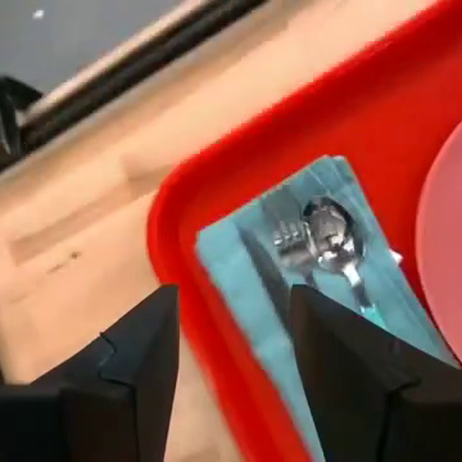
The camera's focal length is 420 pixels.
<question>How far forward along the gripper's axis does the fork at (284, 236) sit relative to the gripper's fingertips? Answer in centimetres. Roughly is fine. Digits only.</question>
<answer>20</answer>
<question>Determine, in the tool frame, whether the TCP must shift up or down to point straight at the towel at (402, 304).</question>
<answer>down</answer>
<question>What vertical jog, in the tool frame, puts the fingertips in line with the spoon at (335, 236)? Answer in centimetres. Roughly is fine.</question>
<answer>5 down</answer>
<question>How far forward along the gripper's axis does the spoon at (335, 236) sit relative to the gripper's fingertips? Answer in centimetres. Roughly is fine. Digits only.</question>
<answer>19</answer>
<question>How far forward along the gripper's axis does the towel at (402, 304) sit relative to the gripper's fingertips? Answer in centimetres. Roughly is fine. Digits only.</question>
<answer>15</answer>
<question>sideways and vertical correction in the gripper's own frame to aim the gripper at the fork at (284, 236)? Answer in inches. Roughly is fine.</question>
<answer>2 right, then 2 down</answer>
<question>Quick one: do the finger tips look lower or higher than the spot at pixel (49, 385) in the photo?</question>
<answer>higher</answer>
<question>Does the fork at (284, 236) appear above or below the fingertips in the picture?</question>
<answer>above</answer>
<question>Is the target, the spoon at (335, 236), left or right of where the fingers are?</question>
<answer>right</answer>
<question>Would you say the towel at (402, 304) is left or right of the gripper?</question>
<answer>right</answer>
